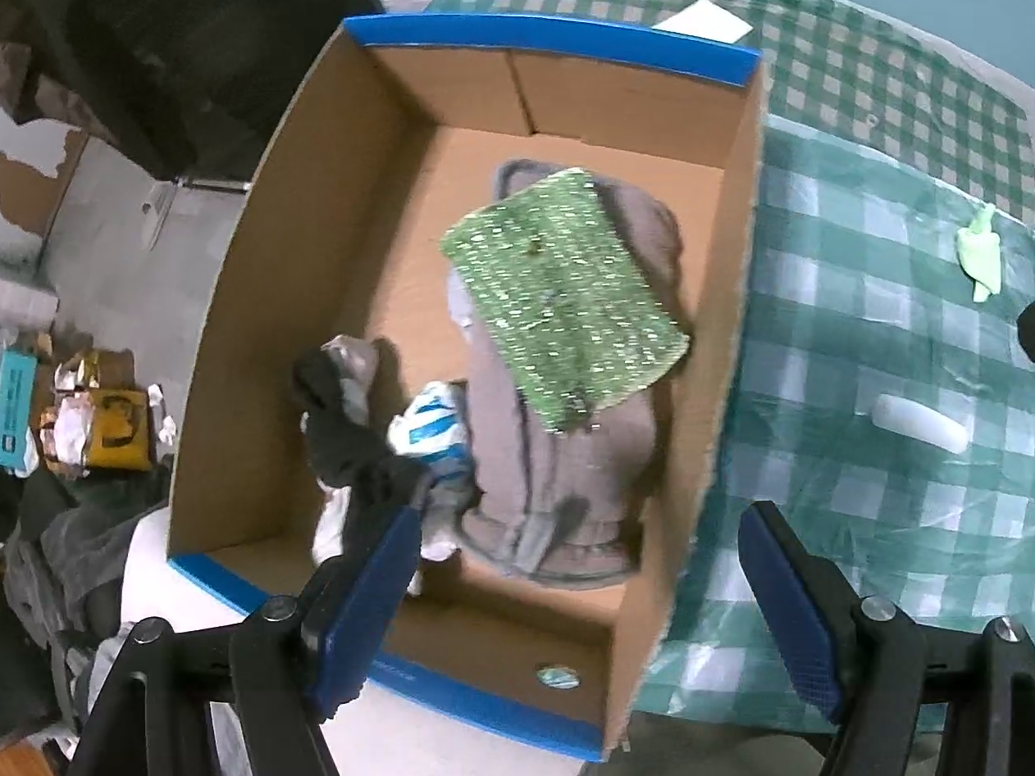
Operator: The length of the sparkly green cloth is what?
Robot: 106 mm
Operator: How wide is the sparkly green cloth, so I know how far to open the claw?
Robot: 71 mm
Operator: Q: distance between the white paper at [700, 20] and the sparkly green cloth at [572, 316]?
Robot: 752 mm
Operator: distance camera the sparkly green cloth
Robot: 217 mm
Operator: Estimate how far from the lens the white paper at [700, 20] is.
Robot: 672 mm
